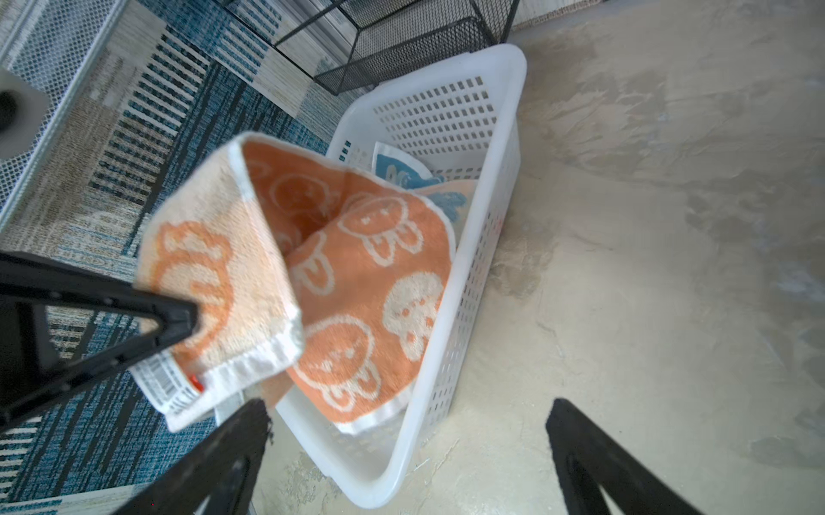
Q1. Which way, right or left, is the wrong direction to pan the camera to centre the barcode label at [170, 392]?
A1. Right

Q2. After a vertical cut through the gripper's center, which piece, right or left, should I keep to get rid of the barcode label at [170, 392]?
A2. Right

